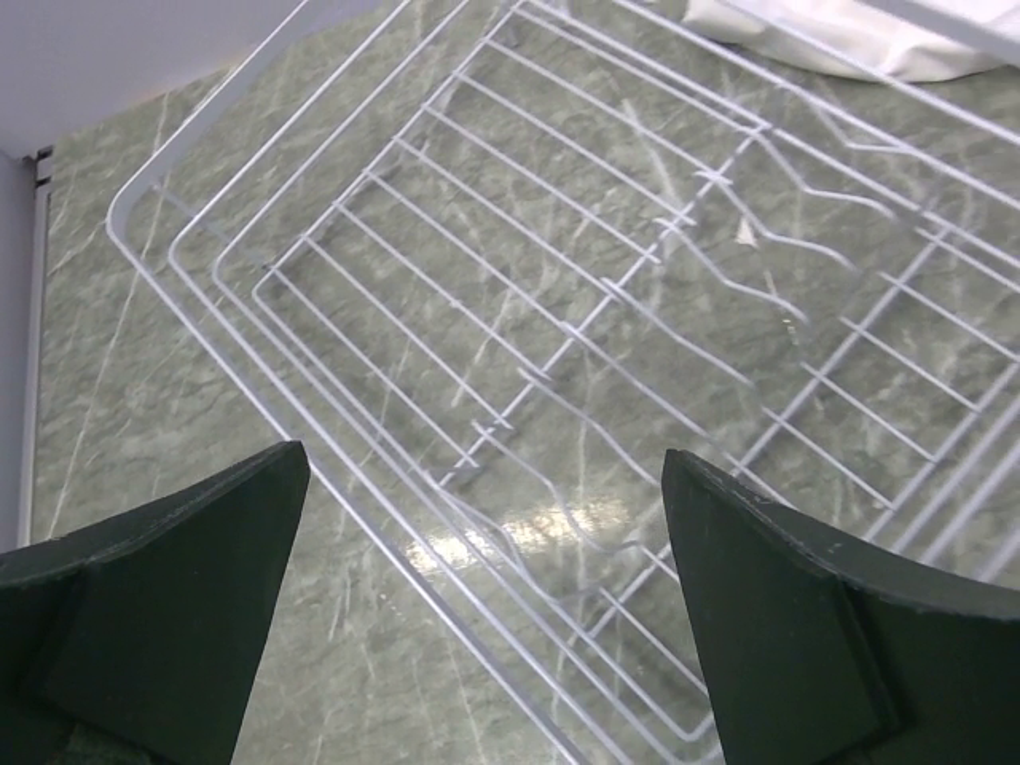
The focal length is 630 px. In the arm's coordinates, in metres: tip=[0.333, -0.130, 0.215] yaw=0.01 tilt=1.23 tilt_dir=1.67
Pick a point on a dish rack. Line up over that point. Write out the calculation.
Dish rack: pixel (504, 251)
Going straight down, the gripper lands at: (580, 540)
Gap right in the image: about -0.043 m
Gap up in the image: about 0.177 m
Image right, in the arm's axes = (cos(yaw), sin(yaw)) = (cos(0.01), sin(0.01)) = (1.000, 0.010)
Image up, in the arm's axes = (-sin(yaw), cos(yaw)) = (-0.010, 1.000)
Move = gap right * image right + gap up * image up = -0.043 * (1.000, 0.010) + 0.177 * (-0.010, 1.000) = (-0.045, 0.177) m
Target = tip + move = (0.333, -0.130) + (-0.045, 0.177) = (0.288, 0.047) m
Distance to move = sqrt((-0.045)^2 + 0.177^2) = 0.183 m
Lined up to begin with (within 0.02 m)? 0.183 >= 0.02, so no
